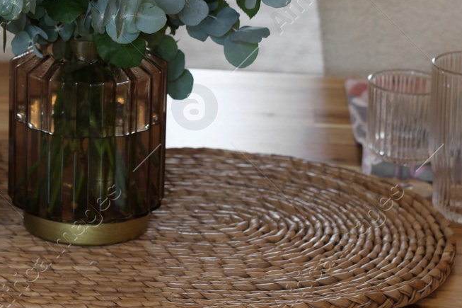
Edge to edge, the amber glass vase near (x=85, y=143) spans 0.14 meters.
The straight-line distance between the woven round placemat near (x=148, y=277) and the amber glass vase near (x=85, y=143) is 0.13 meters.
